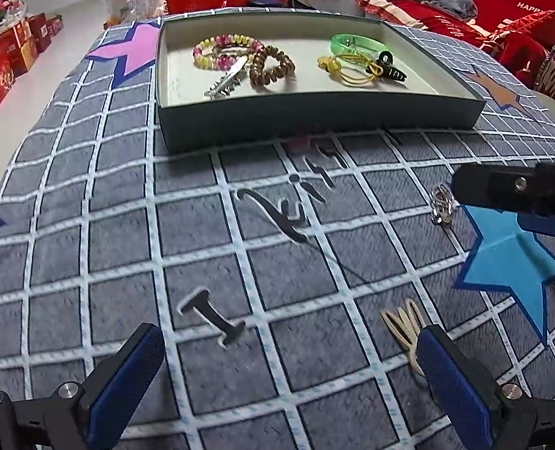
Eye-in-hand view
Question: Distance between the cream hair clip at 405,325 and the pink star at 134,45 please
Answer: 41 cm.

Question: If I'm looking through this camera, how far away is the pink star at 134,45?
Answer: 31 cm.

Question: What's the range from the camera to the cream hair clip at 405,325?
Answer: 13 cm.

Question: Estimate the real-world distance between the grey-green tray at 321,119 and the point at 381,284.
Answer: 12 cm.

Question: Does the silver pendant clip at 442,208 or the point at 155,346 sit farther from the camera?
Answer: The silver pendant clip at 442,208.

